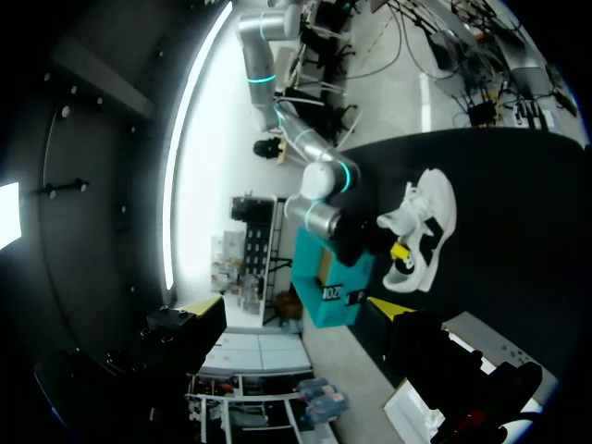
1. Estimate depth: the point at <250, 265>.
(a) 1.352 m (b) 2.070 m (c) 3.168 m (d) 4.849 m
c
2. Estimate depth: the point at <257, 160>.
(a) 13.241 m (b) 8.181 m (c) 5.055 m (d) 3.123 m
d
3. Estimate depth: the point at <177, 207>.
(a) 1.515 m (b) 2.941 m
b
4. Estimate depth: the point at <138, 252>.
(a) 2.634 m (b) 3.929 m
a
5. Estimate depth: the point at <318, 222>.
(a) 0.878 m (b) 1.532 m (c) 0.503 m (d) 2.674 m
c
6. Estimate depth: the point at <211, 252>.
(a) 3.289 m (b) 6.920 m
a
